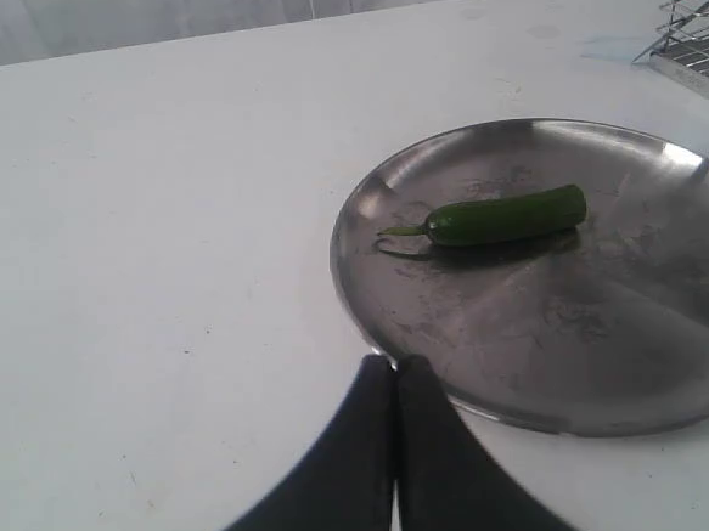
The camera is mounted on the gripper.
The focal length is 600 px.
(1) fingertips—the dark green vegetable near x=506, y=215 distance, in m? Digits only.
Solution: 0.253
(2) Would the gripper still be short of the round steel plate near x=632, y=338 after advancing 0.25 meters in the direction it points?
Solution: No
